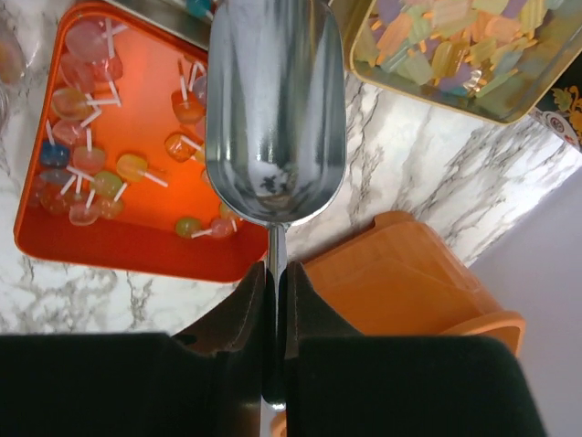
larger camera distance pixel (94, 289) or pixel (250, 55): pixel (94, 289)
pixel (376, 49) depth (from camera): 0.256 metres
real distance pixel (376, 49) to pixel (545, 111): 0.160 metres
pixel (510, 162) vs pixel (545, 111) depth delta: 0.132 metres
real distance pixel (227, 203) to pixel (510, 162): 0.413 metres
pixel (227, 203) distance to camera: 0.140 metres
